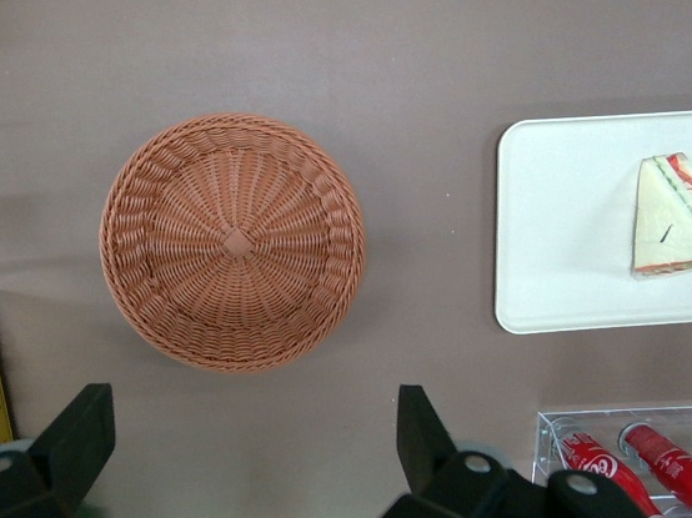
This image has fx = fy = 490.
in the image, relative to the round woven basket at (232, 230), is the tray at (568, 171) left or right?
Right

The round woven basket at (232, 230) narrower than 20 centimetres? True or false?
False

